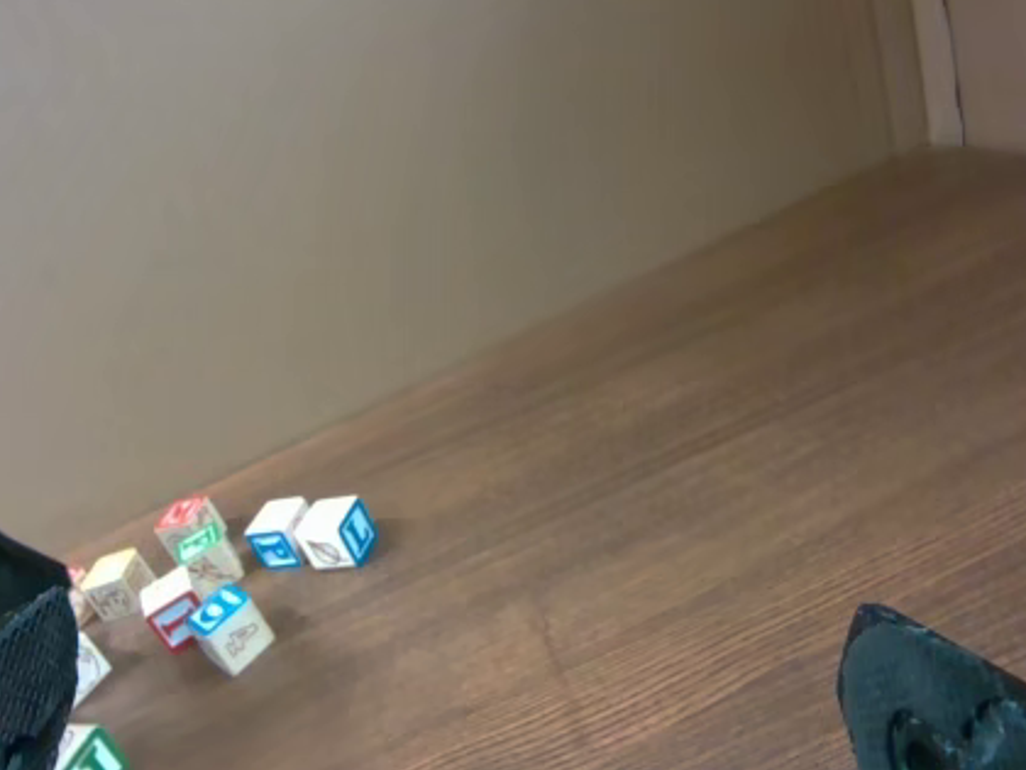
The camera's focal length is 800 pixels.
[request] For this image, determine the depth of the pale wooden cube at <230, 629>. Answer in m. A rough figure will do.
[reply] 0.41 m
[request] How wide must the gripper open to fit around the pale wooden cube at <230, 629>, in m? A rough figure will do.
[reply] 0.04 m
